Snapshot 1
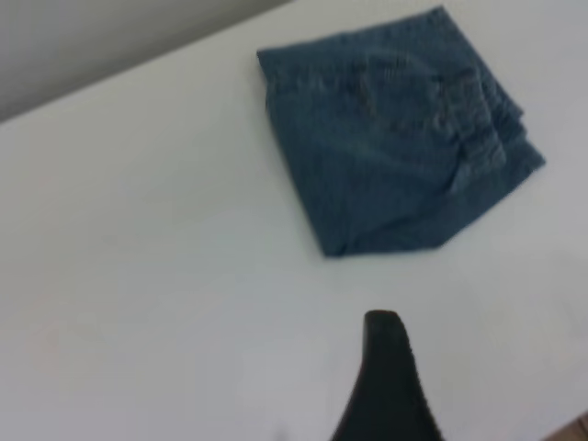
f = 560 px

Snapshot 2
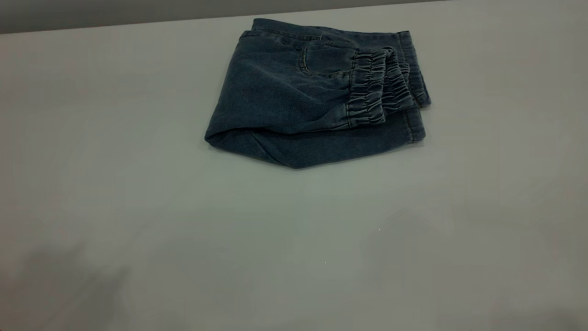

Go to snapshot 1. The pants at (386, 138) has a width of 269 millimeters.
